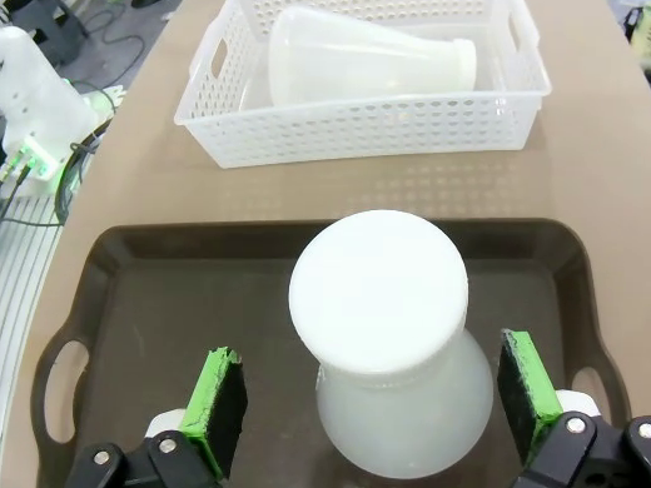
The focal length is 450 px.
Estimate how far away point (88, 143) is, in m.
0.65
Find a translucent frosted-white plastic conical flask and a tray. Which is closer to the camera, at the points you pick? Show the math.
Translucent frosted-white plastic conical flask: at (378, 298), depth ≈ 12.2 cm
Tray: at (167, 293), depth ≈ 33.6 cm
Compare the depths: 12.2 < 33.6
Closer: translucent frosted-white plastic conical flask
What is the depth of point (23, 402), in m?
0.31
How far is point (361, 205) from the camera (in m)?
0.35
